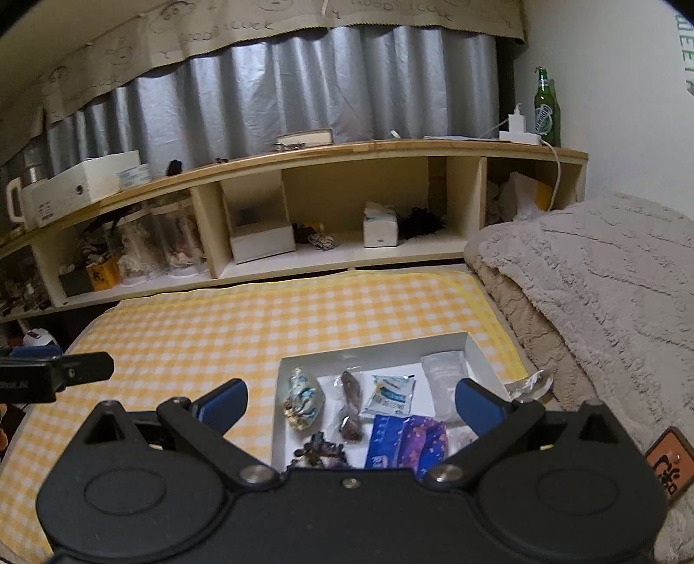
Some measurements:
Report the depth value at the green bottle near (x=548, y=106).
71.0 centimeters
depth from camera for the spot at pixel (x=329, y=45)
76.7 centimeters
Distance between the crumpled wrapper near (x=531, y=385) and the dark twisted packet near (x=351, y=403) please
28.7 centimeters
